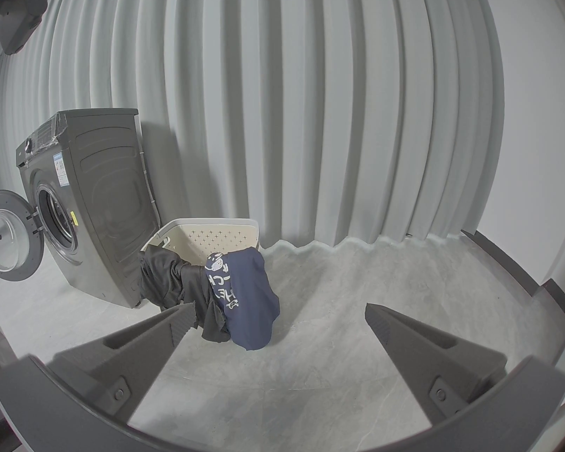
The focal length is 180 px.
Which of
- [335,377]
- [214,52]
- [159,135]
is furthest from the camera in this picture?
[159,135]

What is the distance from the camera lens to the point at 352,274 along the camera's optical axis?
2.975ft

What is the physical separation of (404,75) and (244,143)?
0.918m

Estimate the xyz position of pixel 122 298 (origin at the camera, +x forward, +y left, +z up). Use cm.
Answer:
(60.0, 68.9, -33.1)

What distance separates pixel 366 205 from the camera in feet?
3.296

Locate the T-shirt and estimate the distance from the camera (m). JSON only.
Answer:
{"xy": [244, 291], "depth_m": 0.467}

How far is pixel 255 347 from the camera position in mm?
523

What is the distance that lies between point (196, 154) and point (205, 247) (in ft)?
1.612

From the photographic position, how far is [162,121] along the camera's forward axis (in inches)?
29.77

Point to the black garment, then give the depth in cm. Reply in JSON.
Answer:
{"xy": [166, 276], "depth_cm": 46.1}

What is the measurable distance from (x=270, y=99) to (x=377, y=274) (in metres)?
1.014

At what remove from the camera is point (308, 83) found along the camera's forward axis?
2.174 ft

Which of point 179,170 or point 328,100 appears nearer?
point 328,100

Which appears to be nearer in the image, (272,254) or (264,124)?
(264,124)

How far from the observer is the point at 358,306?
0.731 metres

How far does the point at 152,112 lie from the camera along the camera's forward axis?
27.55 inches

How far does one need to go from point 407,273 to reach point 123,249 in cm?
139.1

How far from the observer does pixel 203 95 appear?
2.418 feet

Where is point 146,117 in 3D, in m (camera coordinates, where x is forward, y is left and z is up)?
(0.692, 0.693, 0.548)
